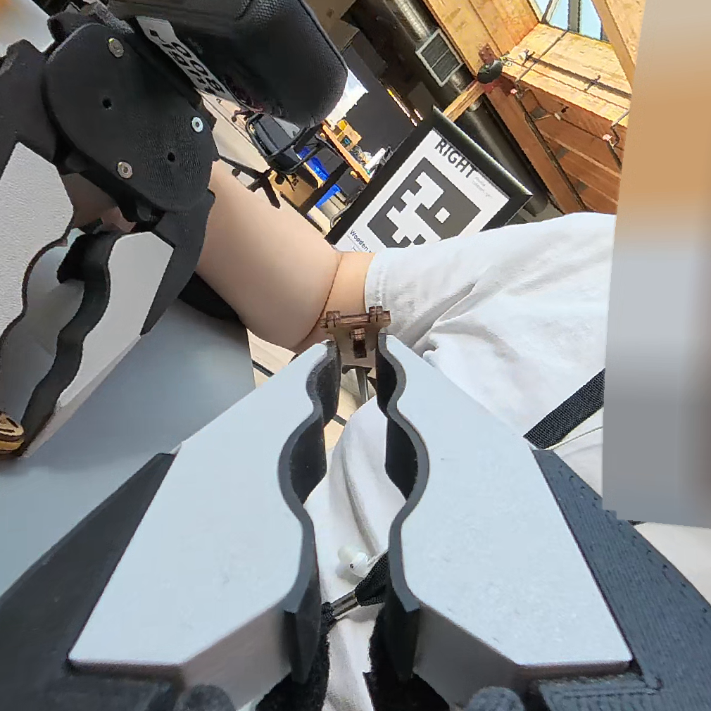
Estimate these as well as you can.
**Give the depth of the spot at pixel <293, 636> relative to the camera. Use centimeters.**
7.0cm

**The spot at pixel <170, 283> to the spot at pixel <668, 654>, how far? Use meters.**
0.228m

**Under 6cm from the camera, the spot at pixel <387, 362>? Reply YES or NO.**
NO

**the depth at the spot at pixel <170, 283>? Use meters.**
0.247m

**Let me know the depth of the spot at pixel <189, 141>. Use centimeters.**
24.5cm

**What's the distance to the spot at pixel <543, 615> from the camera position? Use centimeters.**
6.7cm

